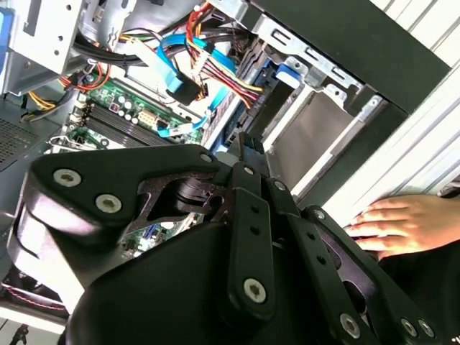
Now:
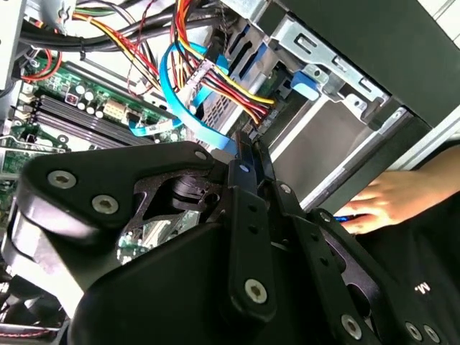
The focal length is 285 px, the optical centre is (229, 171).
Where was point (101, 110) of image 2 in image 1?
[136, 117]
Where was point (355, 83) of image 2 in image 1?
[328, 71]
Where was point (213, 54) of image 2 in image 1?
[209, 47]
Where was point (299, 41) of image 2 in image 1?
[275, 35]
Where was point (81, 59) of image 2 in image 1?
[125, 75]
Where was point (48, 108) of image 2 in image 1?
[96, 115]
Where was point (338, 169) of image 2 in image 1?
[326, 155]
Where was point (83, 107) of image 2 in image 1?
[122, 114]
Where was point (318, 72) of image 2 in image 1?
[298, 64]
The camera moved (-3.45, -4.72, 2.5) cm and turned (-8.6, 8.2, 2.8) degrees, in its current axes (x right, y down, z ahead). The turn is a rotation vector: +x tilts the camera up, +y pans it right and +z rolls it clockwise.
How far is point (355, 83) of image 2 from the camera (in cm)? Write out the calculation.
Same point in image 1: (328, 71)
Lens distortion: small
Without the rotation = (328, 71) rotated by (8.6, -8.2, -2.8) degrees = (283, 21)
Shift in x = 283 - 355 = -72 px
Pixels from centre = 283 - 229 = 54 px
Depth = (focal length * move right - pixels from centre * move ahead) / shift = (285 * (-3.45) - 54 * 2.5) / (-72) = (-983.25 - 135) / (-72) = -1118.25 / (-72) = 15.5 cm
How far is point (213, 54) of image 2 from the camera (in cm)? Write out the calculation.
Same point in image 1: (209, 47)
Lens distortion: small
Without the rotation = (209, 47) rotated by (8.6, -8.2, -2.8) degrees = (156, -9)
Shift in y = -9 - 54 = -63 px
Pixels from centre = -9 - 171 = -180 px
Depth = (focal length * move down - pixels from centre * move ahead) / shift = (285 * (-4.72) - (-180) * 2.5) / (-63) = (-1345.2 - (-450)) / (-63) = -895.2 / (-63) = 14.2 cm
